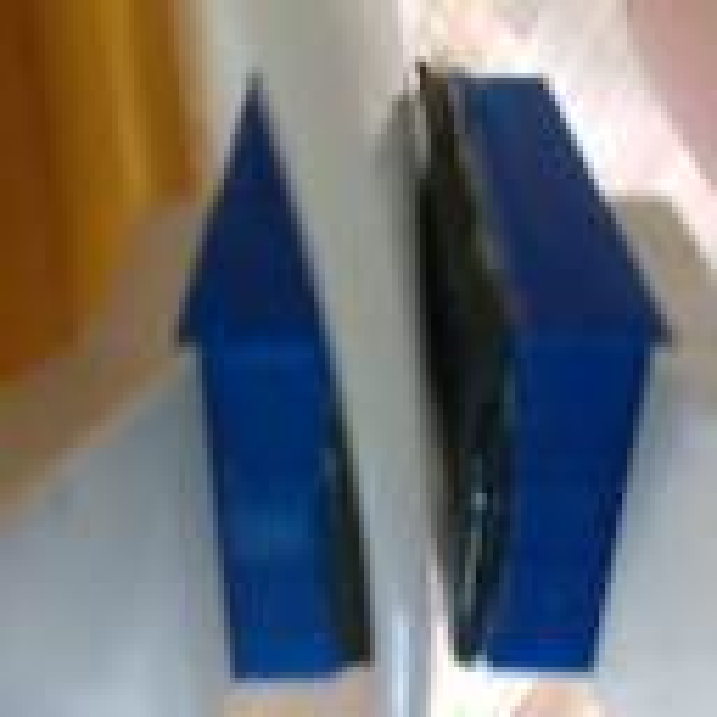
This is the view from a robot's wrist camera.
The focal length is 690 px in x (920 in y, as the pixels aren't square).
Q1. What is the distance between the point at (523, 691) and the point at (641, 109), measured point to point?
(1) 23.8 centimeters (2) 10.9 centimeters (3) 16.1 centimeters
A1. (1)

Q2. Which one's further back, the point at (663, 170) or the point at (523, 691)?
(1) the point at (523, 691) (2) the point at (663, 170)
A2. (1)

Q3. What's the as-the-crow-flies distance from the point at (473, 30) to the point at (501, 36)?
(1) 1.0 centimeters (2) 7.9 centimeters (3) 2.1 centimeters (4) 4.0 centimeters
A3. (1)

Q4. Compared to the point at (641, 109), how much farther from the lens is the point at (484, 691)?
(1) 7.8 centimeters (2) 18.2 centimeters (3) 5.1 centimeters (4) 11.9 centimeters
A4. (4)

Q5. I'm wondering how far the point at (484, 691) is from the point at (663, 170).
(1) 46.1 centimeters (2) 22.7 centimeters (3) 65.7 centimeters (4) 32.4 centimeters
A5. (2)

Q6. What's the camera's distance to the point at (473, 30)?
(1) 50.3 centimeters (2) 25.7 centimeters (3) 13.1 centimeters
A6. (2)

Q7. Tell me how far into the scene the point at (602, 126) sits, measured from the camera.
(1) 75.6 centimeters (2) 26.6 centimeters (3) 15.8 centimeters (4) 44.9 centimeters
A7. (2)

